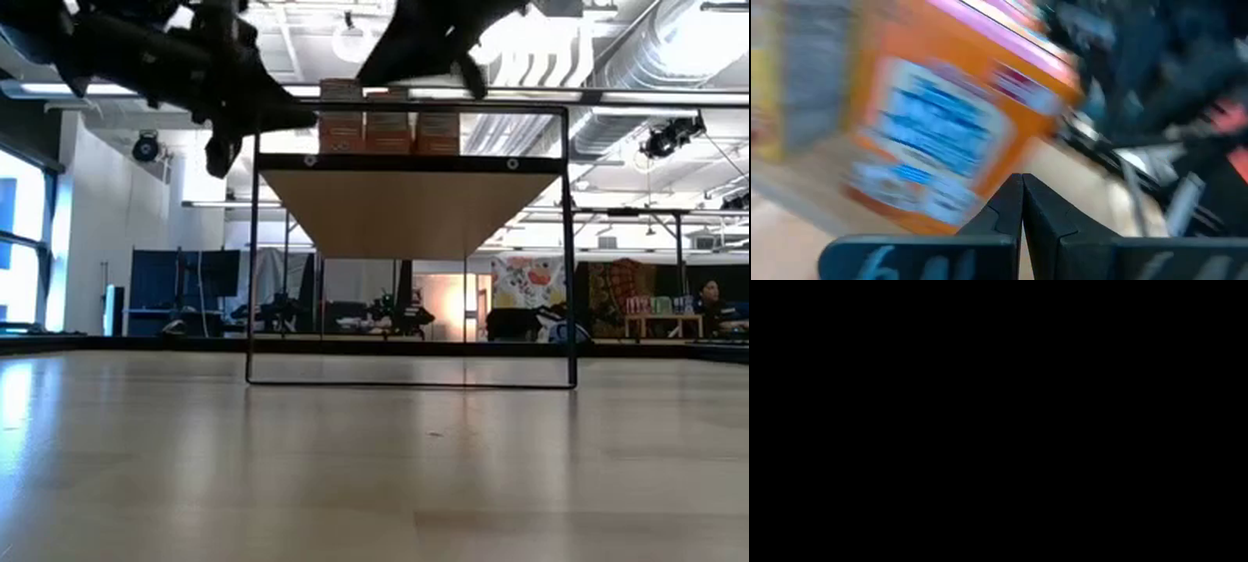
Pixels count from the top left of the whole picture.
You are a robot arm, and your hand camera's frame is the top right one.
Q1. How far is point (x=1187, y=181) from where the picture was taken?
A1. about 61 centimeters

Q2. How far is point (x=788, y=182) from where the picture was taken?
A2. about 14 centimeters

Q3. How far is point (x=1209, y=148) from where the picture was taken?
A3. about 58 centimeters

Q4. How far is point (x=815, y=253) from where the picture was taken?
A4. about 24 centimeters

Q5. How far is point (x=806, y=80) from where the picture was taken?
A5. about 12 centimeters

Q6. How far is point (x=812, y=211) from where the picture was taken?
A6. about 13 centimeters

